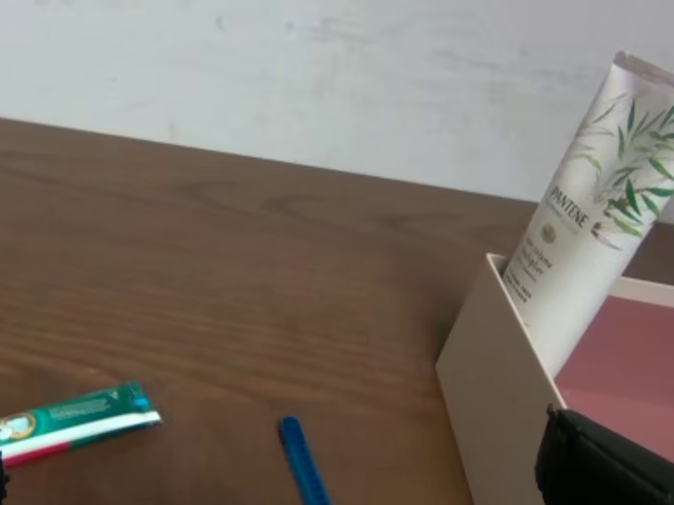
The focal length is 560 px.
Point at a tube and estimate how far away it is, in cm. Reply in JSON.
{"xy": [654, 120], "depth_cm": 23.4}
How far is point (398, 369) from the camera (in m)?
0.365
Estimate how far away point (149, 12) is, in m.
0.530
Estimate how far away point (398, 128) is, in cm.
59.6
